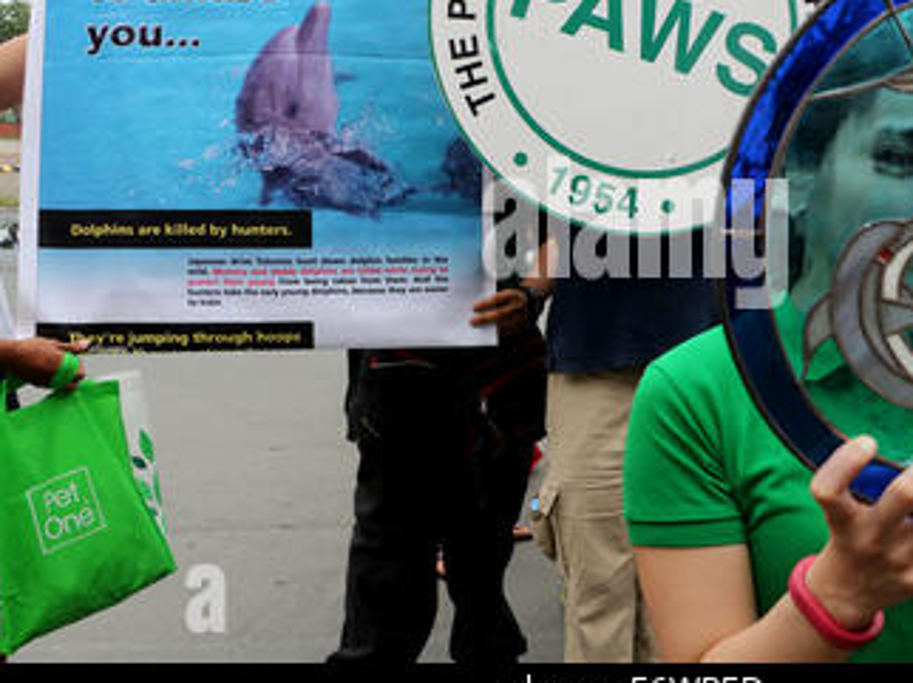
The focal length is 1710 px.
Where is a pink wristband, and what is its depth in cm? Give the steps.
Position in the image: (826, 616)
Opposite edges: (792, 579), (866, 644)
Span in the image = sqrt((866 - 792)^2 + (644 - 579)^2) = 98 px
Real span: about 6.8 cm
Distance from the camera = focal length * real span / span in the image = 1710 * 6.8 / 98 = 118.7 cm
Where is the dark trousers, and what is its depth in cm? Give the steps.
Position in the image: (426, 520)
Opposite edges: (412, 661), (438, 386)
Span in the image = sqrt((438 - 412)^2 + (661 - 386)^2) = 276 px
Real span: about 41.0 cm
Distance from the camera = focal length * real span / span in the image = 1710 * 41.0 / 276 = 254.0 cm
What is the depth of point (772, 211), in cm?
114.6
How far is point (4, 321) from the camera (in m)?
1.991
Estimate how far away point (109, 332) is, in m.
1.911
